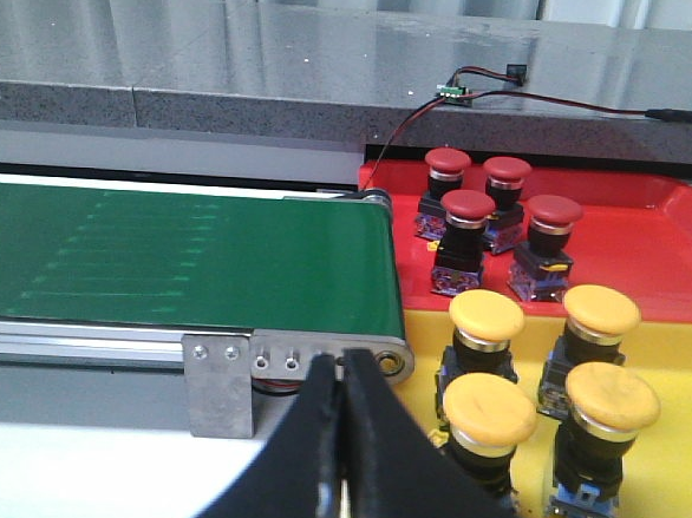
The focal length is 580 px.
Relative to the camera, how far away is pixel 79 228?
1.183ft

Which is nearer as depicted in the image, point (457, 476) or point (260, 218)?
point (457, 476)

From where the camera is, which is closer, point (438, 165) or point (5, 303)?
point (5, 303)

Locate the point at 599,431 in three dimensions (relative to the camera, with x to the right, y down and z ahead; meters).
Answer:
(0.106, 0.072, 0.251)

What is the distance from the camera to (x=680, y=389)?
372 millimetres

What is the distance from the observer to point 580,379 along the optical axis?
10.33 inches

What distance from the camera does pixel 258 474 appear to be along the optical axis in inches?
2.91

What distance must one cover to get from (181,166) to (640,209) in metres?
0.47

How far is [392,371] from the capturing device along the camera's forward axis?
0.965 ft

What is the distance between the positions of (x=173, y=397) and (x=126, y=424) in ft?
0.10

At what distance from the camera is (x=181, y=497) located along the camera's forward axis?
0.942 ft

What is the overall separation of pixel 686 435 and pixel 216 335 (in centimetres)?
27.0

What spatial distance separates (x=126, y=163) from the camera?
58.5 centimetres

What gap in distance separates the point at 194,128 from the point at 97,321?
0.31m

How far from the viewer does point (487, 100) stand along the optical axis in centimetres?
56.5

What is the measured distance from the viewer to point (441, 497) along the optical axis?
0.07m

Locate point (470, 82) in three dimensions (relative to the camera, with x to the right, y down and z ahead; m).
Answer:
(0.133, -0.189, 0.619)

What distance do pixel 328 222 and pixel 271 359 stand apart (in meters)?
0.12

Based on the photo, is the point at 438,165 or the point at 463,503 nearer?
the point at 463,503

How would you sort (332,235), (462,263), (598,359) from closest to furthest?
(598,359), (332,235), (462,263)

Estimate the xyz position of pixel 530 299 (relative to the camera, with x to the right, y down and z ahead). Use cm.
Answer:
(13.4, 2.9, 42.7)

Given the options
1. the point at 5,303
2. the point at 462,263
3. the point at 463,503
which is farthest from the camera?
the point at 462,263

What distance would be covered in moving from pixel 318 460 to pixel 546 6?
1.20m
